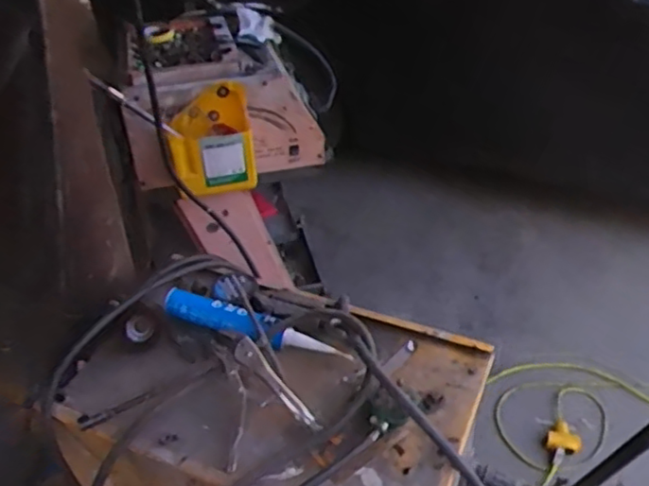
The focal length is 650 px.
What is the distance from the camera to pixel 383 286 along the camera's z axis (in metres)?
2.173

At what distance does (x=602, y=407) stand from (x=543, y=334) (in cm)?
37.1

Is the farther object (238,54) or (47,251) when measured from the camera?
(238,54)

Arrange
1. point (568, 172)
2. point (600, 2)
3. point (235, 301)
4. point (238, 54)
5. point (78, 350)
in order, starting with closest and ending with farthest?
point (78, 350), point (235, 301), point (238, 54), point (600, 2), point (568, 172)

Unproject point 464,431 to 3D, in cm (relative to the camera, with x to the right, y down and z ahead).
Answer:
(19.6, 26.5, 91.7)

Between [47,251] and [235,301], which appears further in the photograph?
[235,301]

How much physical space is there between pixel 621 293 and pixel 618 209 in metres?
0.302

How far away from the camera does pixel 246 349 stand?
3.181ft

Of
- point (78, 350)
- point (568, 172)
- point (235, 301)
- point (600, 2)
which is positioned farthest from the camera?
point (568, 172)

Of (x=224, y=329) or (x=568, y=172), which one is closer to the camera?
(x=224, y=329)

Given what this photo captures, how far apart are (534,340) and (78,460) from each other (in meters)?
1.562

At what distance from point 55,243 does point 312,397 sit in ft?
1.464

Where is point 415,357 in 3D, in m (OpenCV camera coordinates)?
(0.143, 0.180, 1.019)

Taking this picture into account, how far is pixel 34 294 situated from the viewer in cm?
107.8

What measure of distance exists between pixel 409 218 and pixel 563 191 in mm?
548

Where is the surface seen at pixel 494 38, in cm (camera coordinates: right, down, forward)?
(56.0, -67.5, 215.0)

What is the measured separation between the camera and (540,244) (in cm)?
224.8

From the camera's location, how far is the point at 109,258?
107.9 centimetres

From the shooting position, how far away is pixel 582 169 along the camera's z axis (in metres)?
2.259

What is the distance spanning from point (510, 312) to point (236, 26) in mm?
1252

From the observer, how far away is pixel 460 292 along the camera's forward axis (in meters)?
2.180

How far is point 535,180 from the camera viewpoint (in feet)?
7.503

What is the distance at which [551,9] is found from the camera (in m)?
2.078
